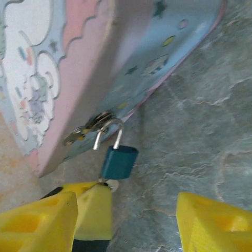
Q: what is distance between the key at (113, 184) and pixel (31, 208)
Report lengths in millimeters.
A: 91
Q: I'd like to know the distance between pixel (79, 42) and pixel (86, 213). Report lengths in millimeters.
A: 113
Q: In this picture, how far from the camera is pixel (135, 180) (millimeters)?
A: 204
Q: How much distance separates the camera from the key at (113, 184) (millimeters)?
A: 161
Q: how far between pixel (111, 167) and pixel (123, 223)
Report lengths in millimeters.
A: 140
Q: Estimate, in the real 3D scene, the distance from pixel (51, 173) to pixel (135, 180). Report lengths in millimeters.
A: 260
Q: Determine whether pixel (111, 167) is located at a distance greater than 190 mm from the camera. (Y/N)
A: N
